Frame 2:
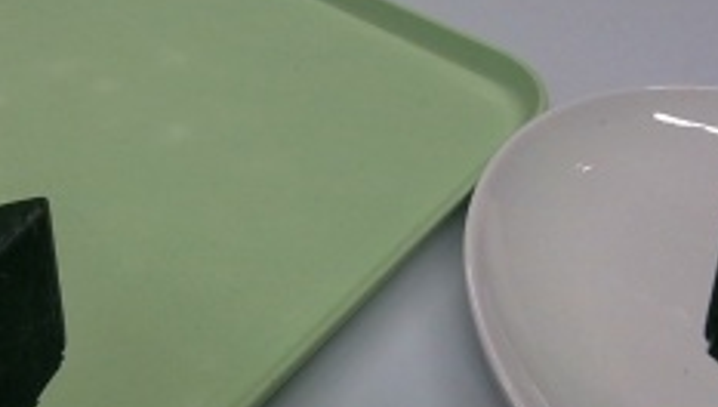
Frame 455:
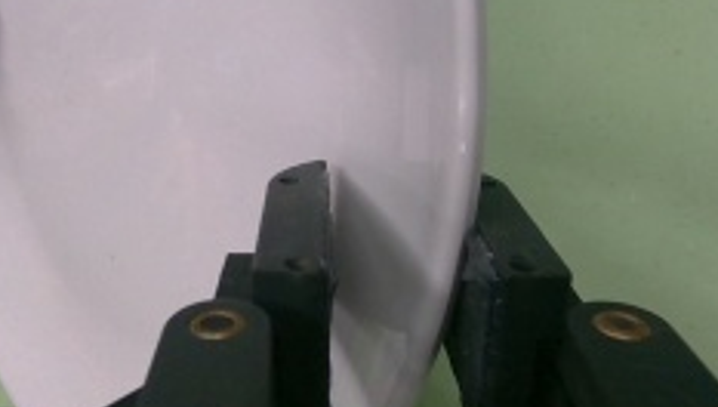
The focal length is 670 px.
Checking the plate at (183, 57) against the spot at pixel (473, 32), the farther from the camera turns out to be the plate at (183, 57).
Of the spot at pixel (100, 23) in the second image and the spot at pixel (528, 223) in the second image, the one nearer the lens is the spot at pixel (528, 223) in the second image.
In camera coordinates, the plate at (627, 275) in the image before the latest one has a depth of 9 inches.
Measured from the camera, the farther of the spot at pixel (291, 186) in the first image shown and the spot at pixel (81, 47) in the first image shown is the spot at pixel (81, 47) in the first image shown.
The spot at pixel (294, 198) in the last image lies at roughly 3 inches from the camera.
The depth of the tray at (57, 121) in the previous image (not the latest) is 10 inches.
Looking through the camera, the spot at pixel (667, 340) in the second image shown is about 3 inches away.
